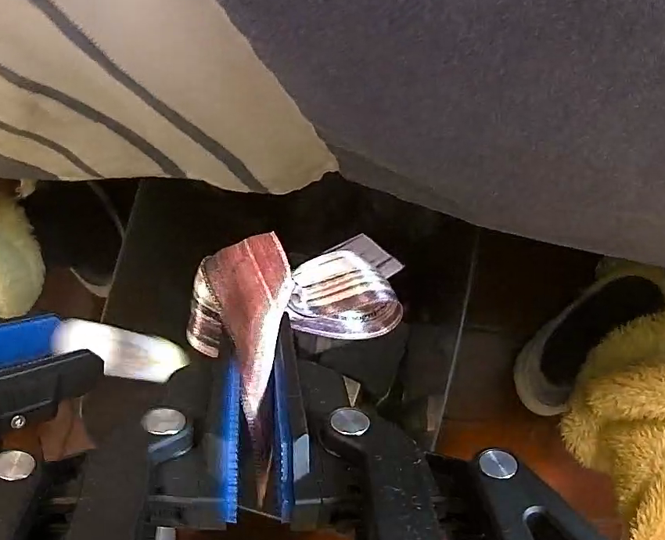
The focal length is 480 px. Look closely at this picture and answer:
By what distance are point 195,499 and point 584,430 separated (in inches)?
11.78

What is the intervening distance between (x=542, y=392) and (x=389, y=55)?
37.4 centimetres

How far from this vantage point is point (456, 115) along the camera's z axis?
0.371 feet

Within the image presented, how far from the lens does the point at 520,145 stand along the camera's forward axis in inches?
4.69

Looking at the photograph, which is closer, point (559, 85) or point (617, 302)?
point (559, 85)

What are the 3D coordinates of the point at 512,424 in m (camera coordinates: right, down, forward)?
(0.171, 0.146, 0.414)

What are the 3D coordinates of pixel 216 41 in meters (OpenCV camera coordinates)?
(-0.028, -0.057, 0.107)

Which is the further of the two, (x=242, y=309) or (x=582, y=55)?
(x=242, y=309)

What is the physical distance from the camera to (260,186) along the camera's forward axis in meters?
0.236

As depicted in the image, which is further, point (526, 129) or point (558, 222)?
point (558, 222)

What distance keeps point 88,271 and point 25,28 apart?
42.3 cm

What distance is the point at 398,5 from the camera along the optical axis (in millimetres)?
77

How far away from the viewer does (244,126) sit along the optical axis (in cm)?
16.7

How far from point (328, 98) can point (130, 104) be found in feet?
0.249

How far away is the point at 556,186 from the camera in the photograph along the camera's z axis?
13.8 centimetres

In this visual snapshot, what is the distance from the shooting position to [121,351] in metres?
0.156

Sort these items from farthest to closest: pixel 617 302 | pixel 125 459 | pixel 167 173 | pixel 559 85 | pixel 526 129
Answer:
pixel 617 302, pixel 167 173, pixel 526 129, pixel 559 85, pixel 125 459

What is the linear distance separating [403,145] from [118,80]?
3.65 inches

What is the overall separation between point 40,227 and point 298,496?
0.480 meters

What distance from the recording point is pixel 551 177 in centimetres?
13.3

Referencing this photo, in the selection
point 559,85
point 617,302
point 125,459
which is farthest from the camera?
point 617,302

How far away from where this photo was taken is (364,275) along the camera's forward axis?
5.91 inches

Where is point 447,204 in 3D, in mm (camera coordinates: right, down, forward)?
(55, -29, 221)
